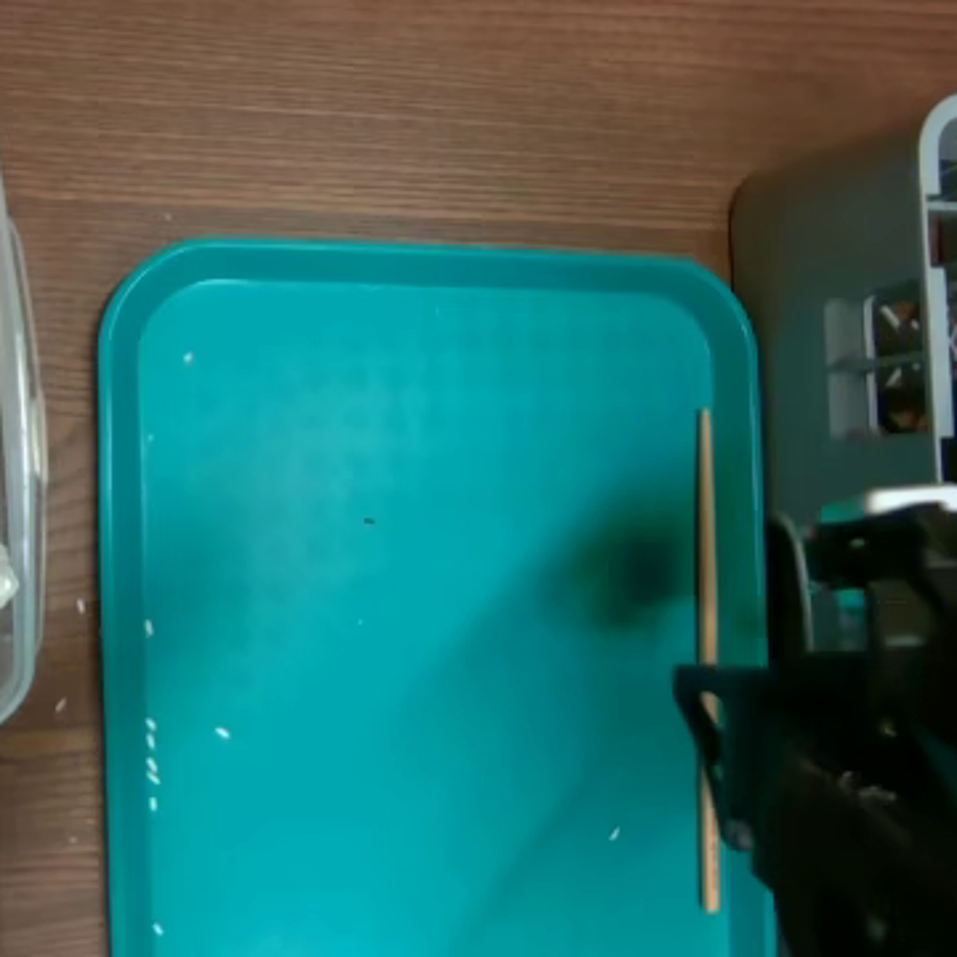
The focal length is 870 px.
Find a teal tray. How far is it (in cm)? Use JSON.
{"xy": [397, 413], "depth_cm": 38.3}
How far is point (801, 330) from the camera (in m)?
0.40
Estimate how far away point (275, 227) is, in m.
0.38
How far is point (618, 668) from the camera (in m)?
0.41
